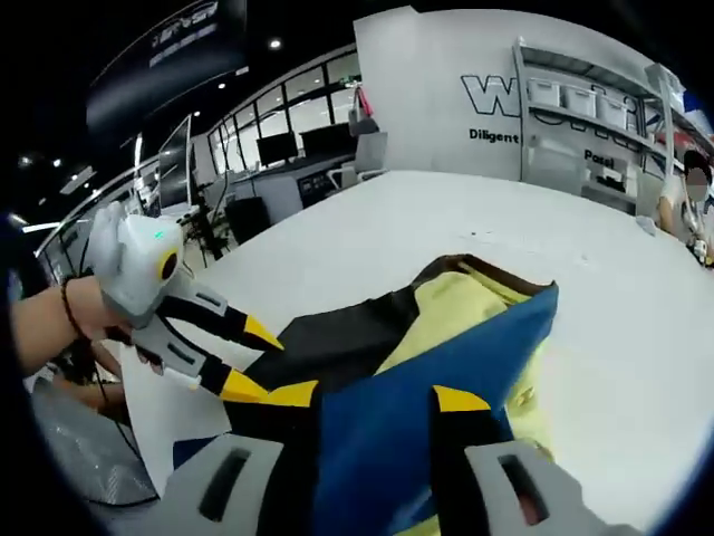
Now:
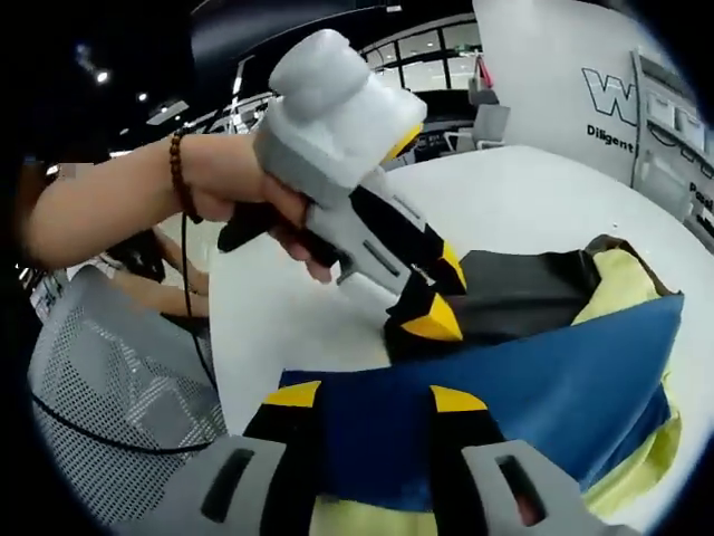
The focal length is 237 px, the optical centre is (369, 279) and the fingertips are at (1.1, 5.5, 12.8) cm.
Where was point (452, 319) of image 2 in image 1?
[256, 387]
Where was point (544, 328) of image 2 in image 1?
[352, 381]
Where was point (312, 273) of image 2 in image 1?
[153, 369]
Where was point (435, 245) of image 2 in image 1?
[238, 322]
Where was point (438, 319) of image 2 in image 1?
[239, 390]
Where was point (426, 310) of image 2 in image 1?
[221, 387]
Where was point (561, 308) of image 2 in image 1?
[374, 356]
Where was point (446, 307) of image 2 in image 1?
[246, 378]
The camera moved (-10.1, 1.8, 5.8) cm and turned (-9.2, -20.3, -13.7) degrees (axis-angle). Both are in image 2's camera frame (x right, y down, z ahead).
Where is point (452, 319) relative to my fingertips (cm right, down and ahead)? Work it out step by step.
In image 1: (256, 387)
Lens distortion: too large to triangulate
Depth ≈ 15.0 cm
Right of the camera ≈ 5.5 cm
Down from the camera ≈ 2.7 cm
From the fingertips = (right, down, depth) − fingertips = (5.5, 2.7, 15.0) − (1.1, 5.5, 12.8) = (4.4, -2.8, 2.2) cm
Between the fingers? no
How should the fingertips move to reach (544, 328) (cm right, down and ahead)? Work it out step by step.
In image 1: (352, 381)
Lens distortion: too large to triangulate
Depth ≈ 14.8 cm
Right of the camera ≈ 14.0 cm
Down from the camera ≈ 4.0 cm
From the fingertips = (right, down, depth) − fingertips = (14.0, 4.0, 14.8) − (1.1, 5.5, 12.8) = (12.9, -1.5, 2.0) cm
Between the fingers? no
